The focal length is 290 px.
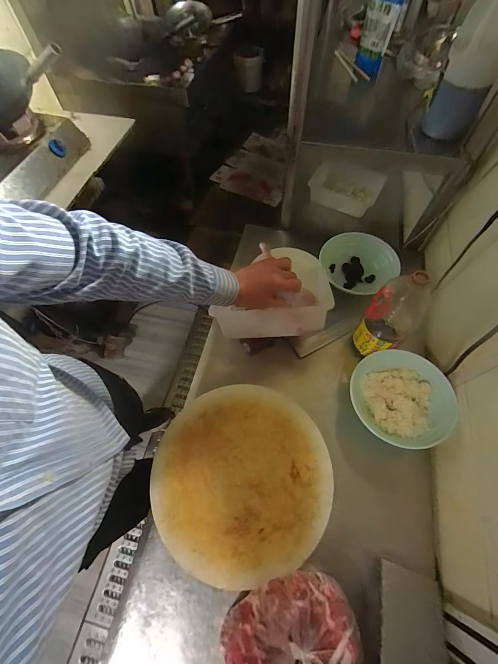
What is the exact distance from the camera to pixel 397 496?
63.0 centimetres

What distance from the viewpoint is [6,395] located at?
252 mm

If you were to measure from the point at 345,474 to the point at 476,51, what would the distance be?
3.147 ft

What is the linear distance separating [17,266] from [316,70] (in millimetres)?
1421

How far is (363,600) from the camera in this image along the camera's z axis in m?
0.540

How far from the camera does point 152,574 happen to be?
578 millimetres

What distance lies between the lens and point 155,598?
1.838ft

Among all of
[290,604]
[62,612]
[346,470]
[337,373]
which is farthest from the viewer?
[62,612]

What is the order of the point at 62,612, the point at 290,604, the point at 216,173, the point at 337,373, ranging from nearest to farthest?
the point at 290,604
the point at 337,373
the point at 62,612
the point at 216,173

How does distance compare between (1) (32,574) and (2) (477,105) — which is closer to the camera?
(1) (32,574)

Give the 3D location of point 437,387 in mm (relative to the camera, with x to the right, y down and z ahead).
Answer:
(454, 133, 706)

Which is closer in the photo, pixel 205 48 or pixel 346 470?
pixel 346 470

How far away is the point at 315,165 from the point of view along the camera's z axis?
3.938 feet

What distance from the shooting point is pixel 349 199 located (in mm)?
1269

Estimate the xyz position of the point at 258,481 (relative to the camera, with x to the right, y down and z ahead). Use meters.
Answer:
(0.020, 0.318, 0.623)

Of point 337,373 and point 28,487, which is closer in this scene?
point 28,487

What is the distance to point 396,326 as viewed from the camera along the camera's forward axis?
27.51 inches

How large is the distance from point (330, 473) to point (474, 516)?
0.818 feet

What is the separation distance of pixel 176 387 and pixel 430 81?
153.0 cm

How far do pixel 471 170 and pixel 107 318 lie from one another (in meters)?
1.669

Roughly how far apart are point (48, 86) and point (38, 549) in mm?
2175

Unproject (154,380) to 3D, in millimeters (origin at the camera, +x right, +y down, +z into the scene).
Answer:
(-509, 260, 1573)

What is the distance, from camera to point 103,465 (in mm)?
409
